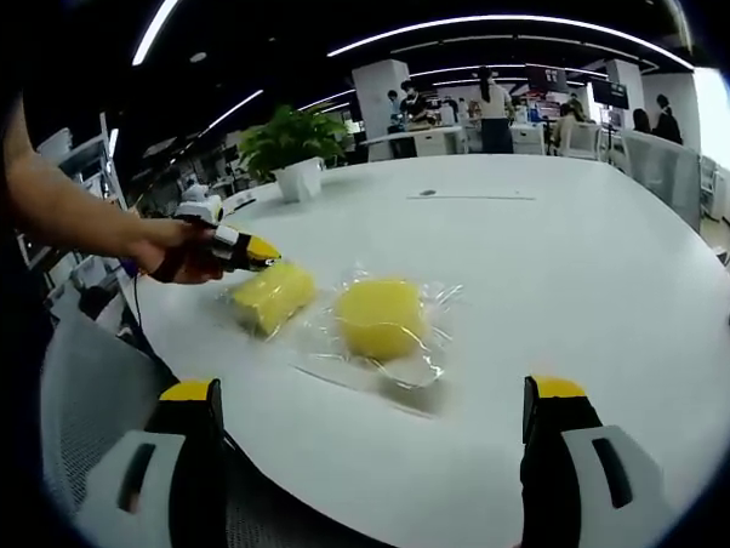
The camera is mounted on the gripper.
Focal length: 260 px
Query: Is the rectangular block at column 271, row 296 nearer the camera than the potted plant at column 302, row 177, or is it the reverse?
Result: The rectangular block
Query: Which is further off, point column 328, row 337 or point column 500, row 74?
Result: Point column 500, row 74
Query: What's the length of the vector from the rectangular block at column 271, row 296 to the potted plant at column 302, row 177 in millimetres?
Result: 593 mm
